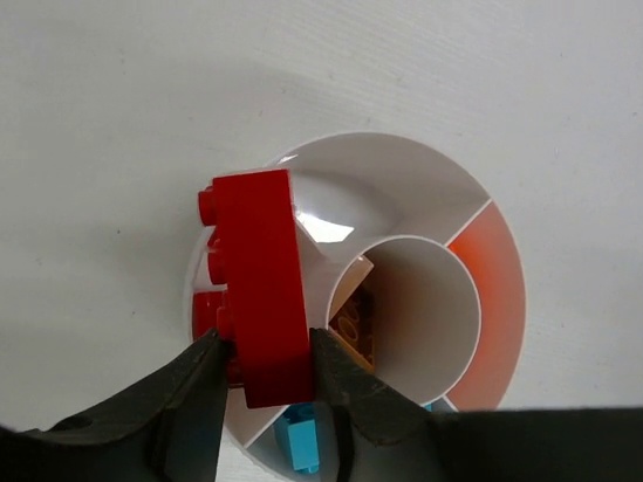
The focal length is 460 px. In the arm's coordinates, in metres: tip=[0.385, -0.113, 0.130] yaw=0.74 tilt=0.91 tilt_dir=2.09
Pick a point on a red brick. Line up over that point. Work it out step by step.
Red brick: at (264, 281)
Spot straight below the gripper: (266, 337)
Gap right in the image ≈ -0.005 m
Gap up in the image ≈ 0.018 m
Image right, in the arm's axes = (cos(yaw), sin(yaw)) = (cos(0.74), sin(0.74)) = (0.738, 0.674)
Image up, in the arm's axes = (-sin(yaw), cos(yaw)) = (-0.674, 0.738)
Move = gap right × image right + gap up × image up = -0.005 × (0.738, 0.674) + 0.018 × (-0.674, 0.738) = (-0.016, 0.010) m
Target = tip + move = (0.385, -0.113) + (-0.016, 0.010) = (0.369, -0.103) m
Distance to move = √((-0.016)² + 0.010²) = 0.019 m
Already lined up (within 0.02 m)? 0.019 < 0.02, so yes
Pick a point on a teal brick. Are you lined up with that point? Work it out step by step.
Teal brick: at (299, 442)
Spot straight below the gripper: (266, 337)
Gap right in the image ≈ 0.019 m
Gap up in the image ≈ -0.046 m
Image right, in the arm's axes = (cos(yaw), sin(yaw)) = (cos(0.74), sin(0.74)) = (0.738, 0.674)
Image up, in the arm's axes = (-sin(yaw), cos(yaw)) = (-0.674, 0.738)
Move = gap right × image right + gap up × image up = 0.019 × (0.738, 0.674) + (-0.046) × (-0.674, 0.738) = (0.045, -0.021) m
Target = tip + move = (0.385, -0.113) + (0.045, -0.021) = (0.430, -0.134) m
Distance to move = √(0.045² + (-0.021)²) = 0.050 m
Lined up (within 0.02 m)? 0.050 ≥ 0.02, so no
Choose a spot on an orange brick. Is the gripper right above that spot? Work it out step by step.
Orange brick: at (354, 325)
Spot straight below the gripper: (266, 337)
Gap right in the image ≈ 0.054 m
Gap up in the image ≈ -0.002 m
Image right, in the arm's axes = (cos(yaw), sin(yaw)) = (cos(0.74), sin(0.74)) = (0.738, 0.674)
Image up, in the arm's axes = (-sin(yaw), cos(yaw)) = (-0.674, 0.738)
Move = gap right × image right + gap up × image up = 0.054 × (0.738, 0.674) + (-0.002) × (-0.674, 0.738) = (0.041, 0.035) m
Target = tip + move = (0.385, -0.113) + (0.041, 0.035) = (0.426, -0.078) m
Distance to move = √(0.041² + 0.035²) = 0.054 m
Lined up (within 0.02 m)? 0.054 ≥ 0.02, so no
